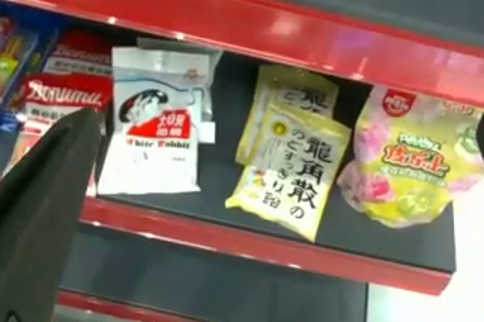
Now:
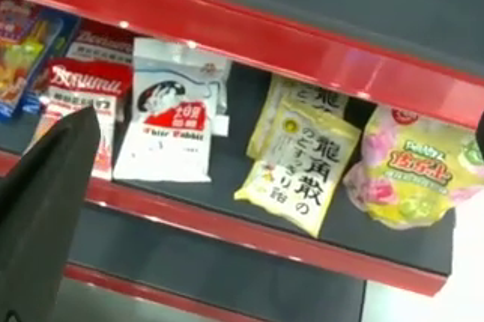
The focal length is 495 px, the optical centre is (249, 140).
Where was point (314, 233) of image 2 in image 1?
[312, 238]
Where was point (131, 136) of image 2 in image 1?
[114, 148]
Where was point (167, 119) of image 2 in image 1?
[151, 129]
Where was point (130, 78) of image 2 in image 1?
[110, 89]
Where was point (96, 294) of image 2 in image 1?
[91, 321]
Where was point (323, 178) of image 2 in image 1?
[317, 180]
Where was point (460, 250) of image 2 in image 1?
[463, 245]
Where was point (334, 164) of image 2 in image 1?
[327, 165]
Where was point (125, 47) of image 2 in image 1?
[104, 59]
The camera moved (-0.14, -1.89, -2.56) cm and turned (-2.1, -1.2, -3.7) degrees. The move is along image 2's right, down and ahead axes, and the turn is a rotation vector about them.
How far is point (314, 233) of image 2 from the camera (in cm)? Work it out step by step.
Same point in image 1: (312, 238)
Lens distortion: small
Without the rotation = (312, 238) rotated by (2.1, 1.2, 3.7) degrees = (316, 224)
Shift in y = 224 - 233 = -9 px, too small to triangulate
Estimated depth ~ 71.1 cm
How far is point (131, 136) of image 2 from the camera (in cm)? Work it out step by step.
Same point in image 1: (114, 148)
Lens distortion: small
Without the rotation = (114, 148) rotated by (2.1, 1.2, 3.7) degrees = (125, 122)
Shift in y = 122 - 136 = -14 px
Pixels from centre = 122 - 140 = -18 px
Depth = (focal length * move down - pixels from centre * move ahead) / shift = (495 * (-1.89) - (-18) * (-2.56)) / (-14) = (-935.55 - 46.08) / (-14) = -981.63 / (-14) = 70.1 cm
